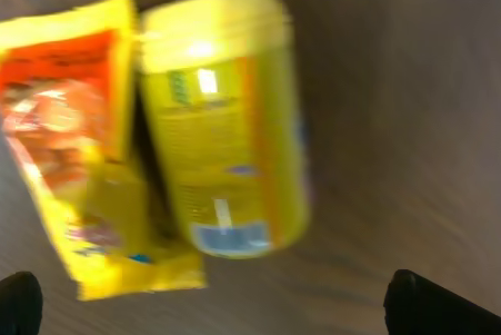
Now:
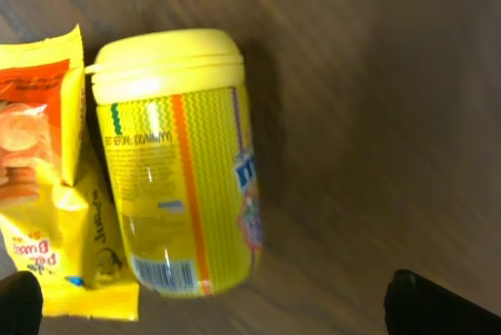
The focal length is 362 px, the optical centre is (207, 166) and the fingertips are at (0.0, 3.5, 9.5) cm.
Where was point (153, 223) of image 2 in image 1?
[220, 189]
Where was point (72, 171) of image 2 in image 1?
[124, 148]
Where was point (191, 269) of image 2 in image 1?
[262, 231]
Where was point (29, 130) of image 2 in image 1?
[77, 108]
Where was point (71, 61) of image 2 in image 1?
[115, 31]
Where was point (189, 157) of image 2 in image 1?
[257, 120]
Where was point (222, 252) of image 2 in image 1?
[286, 211]
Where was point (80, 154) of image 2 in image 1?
[127, 129]
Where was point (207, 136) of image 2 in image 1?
[270, 98]
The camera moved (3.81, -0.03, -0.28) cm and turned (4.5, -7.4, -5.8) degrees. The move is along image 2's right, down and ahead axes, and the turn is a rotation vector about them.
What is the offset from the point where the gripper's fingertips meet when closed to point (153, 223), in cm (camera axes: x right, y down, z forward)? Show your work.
Same point in image 1: (220, 189)
Lens distortion: small
Corrected for the turn = (220, 189) rotated by (-4.5, 7.4, 5.8) degrees = (264, 222)
Parallax in x = 264 - 153 = 111 px
Pixels from centre = 264 - 207 = 57 px
Depth = (focal length * move right - pixels from centre * move ahead) / parallax = (362 * 3.81 - 57 * (-0.28)) / 111 = (1379.22 - (-15.96)) / 111 = 1395.18 / 111 = 12.6 cm
Right of the camera = (x - centre x) * depth / focal length = (153 - 207) * 12.6 / 362 = -1.9 cm
Down from the camera = (y - centre y) * depth / focal length = (223 - 166) * 12.6 / 362 = 2.0 cm
Offset = (right, down, depth) - fingertips = (-1.9, 2.0, 12.6) - (0.0, 3.5, 9.5) = (-1.9, -1.5, 3.1) cm
If I closed now, would that point be between the fingertips? no
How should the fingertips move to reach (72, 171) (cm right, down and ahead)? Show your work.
Same point in image 1: (124, 148)
Lens distortion: small
Corrected for the turn = (124, 148) rotated by (-4.5, 7.4, 5.8) degrees = (173, 171)
Parallax in x = 173 - 72 = 101 px
Pixels from centre = 173 - 207 = -34 px
Depth = (focal length * move right - pixels from centre * move ahead) / parallax = (362 * 3.81 - (-34) * (-0.28)) / 101 = (1379.22 - 9.52) / 101 = 1369.7 / 101 = 13.6 cm
Right of the camera = (x - centre x) * depth / focal length = (72 - 207) * 13.6 / 362 = -5.1 cm
Down from the camera = (y - centre y) * depth / focal length = (171 - 166) * 13.6 / 362 = 0.2 cm
Offset = (right, down, depth) - fingertips = (-5.1, 0.2, 13.6) - (0.0, 3.5, 9.5) = (-5.1, -3.3, 4.1) cm
If I closed now, would that point be between the fingertips? no
